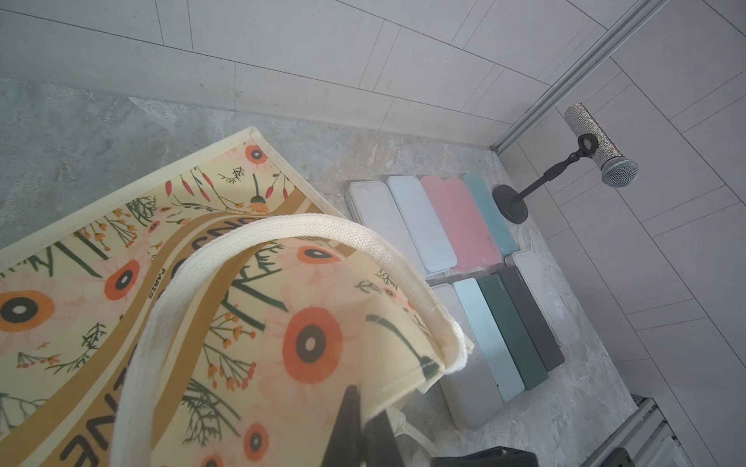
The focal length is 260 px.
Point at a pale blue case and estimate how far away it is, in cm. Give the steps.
Position in the image: (506, 242)
Edges: (470, 174), (512, 253)
Size in pixels = √((512 - 470)² + (253 - 174)²) = 89 px
Real size ≈ 21.8 cm
Depth = focal length · real size / size in pixels = 260 · 21.8 / 89 = 63.7 cm
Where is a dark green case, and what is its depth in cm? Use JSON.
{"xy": [522, 349], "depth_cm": 49.0}
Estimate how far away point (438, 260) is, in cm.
48.6
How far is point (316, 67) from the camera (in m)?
0.468
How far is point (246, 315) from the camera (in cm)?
15.6
